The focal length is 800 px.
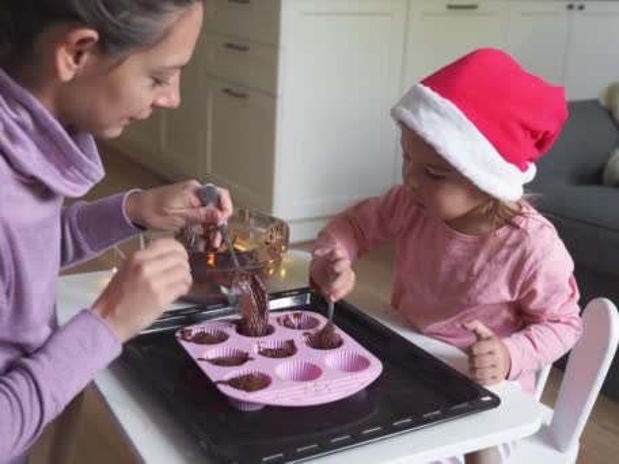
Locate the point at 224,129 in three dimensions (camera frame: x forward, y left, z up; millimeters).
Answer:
(3212, 342, 413)

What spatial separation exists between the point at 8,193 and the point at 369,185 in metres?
2.52

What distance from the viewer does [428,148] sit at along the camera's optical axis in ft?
3.79

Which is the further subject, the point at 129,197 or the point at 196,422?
the point at 129,197

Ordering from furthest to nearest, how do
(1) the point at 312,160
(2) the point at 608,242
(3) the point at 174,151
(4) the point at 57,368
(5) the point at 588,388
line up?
(3) the point at 174,151 > (1) the point at 312,160 > (2) the point at 608,242 > (5) the point at 588,388 > (4) the point at 57,368

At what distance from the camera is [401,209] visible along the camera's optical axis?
1324 millimetres

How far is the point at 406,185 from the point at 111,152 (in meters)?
3.36

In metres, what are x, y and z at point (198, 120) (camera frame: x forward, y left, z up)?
(3.42, 0.48, 0.48)

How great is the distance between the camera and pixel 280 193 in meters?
2.95

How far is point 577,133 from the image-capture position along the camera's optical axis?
95.3 inches

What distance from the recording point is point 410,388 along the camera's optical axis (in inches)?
35.8

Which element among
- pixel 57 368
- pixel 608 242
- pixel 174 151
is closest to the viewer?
pixel 57 368

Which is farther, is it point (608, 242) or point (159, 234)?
point (608, 242)

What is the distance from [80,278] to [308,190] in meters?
1.88

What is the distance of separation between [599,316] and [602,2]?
2907mm

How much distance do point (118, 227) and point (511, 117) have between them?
56 centimetres

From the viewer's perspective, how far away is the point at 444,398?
35.3 inches

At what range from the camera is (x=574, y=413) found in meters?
1.09

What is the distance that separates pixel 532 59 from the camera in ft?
11.4

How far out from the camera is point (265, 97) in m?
2.91

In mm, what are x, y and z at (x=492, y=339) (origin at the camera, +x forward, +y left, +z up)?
(984, -222, -131)

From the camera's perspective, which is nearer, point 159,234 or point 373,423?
point 373,423

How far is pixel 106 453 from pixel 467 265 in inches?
37.3
